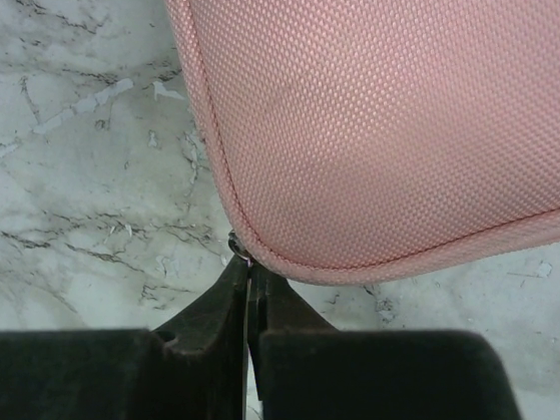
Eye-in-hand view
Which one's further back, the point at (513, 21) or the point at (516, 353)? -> The point at (516, 353) lies farther out.
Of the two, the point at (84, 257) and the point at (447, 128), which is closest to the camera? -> The point at (447, 128), by the look of it.
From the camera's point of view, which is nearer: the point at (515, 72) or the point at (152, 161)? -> The point at (515, 72) is the nearer one.
